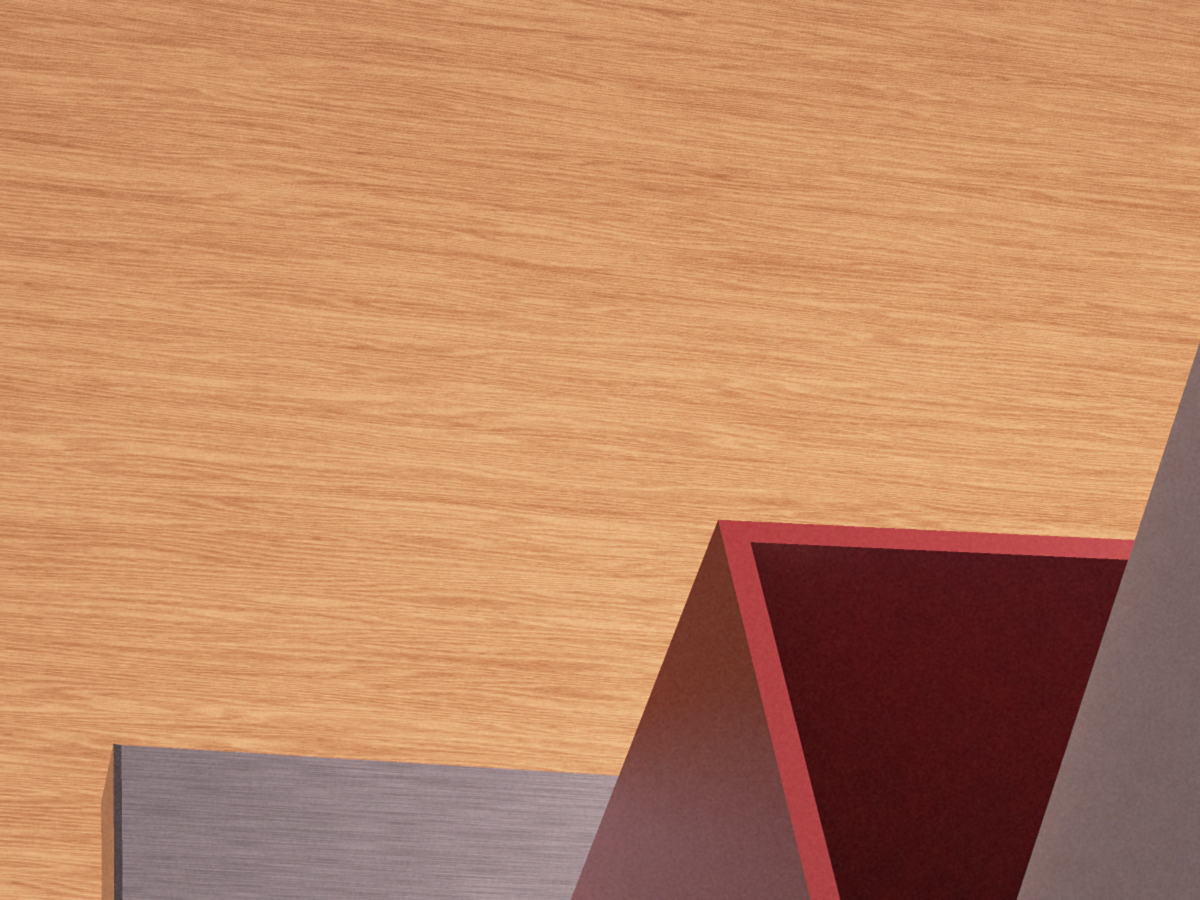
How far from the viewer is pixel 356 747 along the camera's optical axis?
208.4 centimetres

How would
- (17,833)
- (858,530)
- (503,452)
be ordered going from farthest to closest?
(503,452) > (17,833) > (858,530)

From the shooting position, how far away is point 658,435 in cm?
236.2

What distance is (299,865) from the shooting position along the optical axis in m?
0.845

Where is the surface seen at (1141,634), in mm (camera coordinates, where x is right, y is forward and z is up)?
(43, 251, -15)

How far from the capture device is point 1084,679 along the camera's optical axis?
786 millimetres

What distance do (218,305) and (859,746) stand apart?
1.604m

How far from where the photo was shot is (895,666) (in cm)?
77.0

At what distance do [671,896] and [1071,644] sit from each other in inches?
4.63

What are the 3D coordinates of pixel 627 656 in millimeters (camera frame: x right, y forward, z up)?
(19, 2198, -144)

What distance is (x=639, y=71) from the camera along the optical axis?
2669 millimetres

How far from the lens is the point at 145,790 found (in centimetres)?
85.0

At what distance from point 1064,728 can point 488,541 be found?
145.8 centimetres

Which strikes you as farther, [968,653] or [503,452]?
[503,452]

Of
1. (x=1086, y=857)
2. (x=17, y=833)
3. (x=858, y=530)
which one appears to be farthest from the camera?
(x=17, y=833)

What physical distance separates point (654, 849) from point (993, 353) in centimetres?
179.2

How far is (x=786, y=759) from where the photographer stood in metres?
0.683

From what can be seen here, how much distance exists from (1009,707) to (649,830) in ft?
0.318

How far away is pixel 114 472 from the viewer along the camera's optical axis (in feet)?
7.230

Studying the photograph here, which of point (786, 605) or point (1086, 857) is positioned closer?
point (1086, 857)

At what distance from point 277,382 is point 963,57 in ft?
2.629

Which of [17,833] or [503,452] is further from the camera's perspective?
[503,452]

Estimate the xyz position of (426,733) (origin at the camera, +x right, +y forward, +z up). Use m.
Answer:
(-0.116, 2.106, -0.189)
